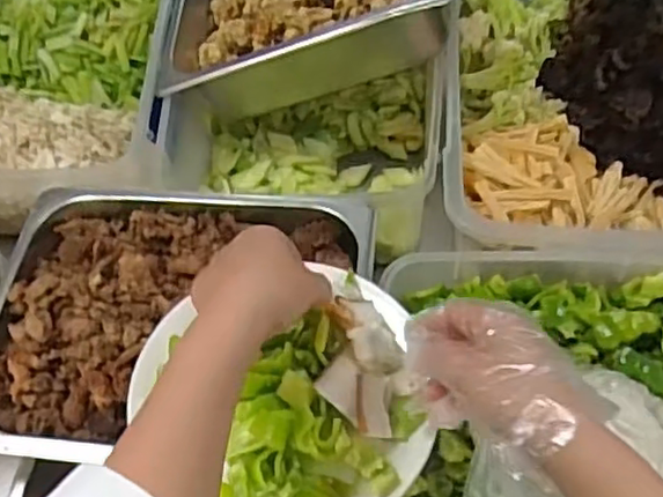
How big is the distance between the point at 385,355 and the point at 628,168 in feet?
1.346

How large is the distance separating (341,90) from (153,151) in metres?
0.256

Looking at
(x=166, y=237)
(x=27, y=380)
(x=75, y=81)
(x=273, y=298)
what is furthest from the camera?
(x=75, y=81)

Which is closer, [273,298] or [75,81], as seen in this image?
[273,298]

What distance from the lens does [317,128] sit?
35.07 inches

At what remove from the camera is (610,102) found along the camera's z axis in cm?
82.1

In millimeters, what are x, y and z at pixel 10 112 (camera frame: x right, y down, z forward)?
(-377, -158, 889)

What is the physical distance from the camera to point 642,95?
2.704ft

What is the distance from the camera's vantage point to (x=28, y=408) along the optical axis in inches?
22.46

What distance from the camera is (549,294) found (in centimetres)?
64.6

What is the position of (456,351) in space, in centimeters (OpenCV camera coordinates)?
(7.3, 6.2, 44.7)

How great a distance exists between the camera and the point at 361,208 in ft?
2.151

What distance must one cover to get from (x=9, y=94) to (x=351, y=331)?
61.8 centimetres

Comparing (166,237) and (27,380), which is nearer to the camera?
(27,380)

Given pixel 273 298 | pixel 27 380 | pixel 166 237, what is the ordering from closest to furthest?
1. pixel 273 298
2. pixel 27 380
3. pixel 166 237

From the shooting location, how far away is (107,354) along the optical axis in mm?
571

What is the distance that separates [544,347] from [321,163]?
46.9cm

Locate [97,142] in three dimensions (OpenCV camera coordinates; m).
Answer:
(-0.262, -0.117, 0.848)

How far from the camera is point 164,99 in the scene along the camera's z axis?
78.9cm

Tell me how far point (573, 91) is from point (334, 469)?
20.10 inches

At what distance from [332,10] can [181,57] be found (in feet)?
0.589

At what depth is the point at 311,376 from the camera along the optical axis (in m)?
0.520

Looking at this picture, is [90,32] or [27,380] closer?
[27,380]
